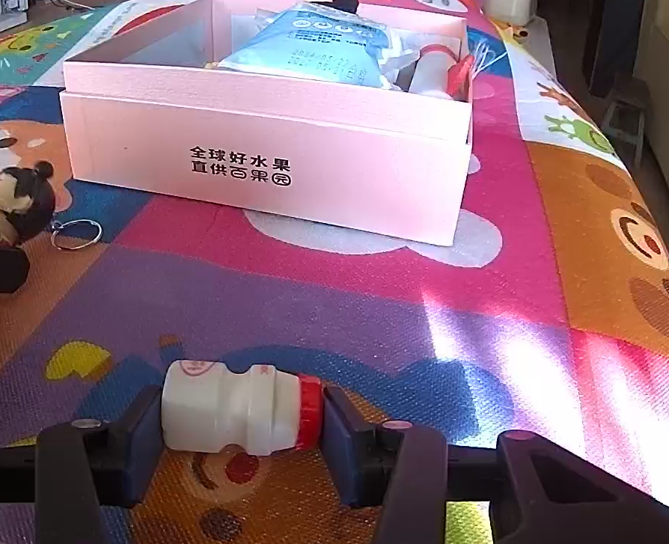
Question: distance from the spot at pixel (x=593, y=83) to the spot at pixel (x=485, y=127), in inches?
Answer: 87.9 inches

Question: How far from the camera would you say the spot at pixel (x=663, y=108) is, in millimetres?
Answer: 1534 millimetres

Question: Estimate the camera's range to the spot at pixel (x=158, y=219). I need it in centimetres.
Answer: 25.4 centimetres

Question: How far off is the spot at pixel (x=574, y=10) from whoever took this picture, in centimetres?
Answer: 362.8 centimetres

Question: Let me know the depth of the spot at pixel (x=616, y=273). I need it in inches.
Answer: 9.8 inches

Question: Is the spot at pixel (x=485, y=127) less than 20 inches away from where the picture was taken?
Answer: Yep

